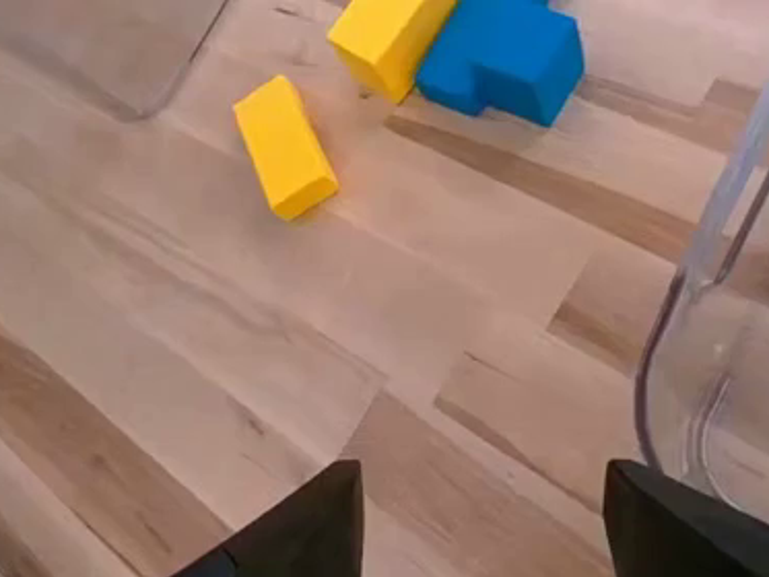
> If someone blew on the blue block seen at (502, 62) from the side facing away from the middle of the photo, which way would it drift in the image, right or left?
left
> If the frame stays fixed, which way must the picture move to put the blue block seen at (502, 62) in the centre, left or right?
left
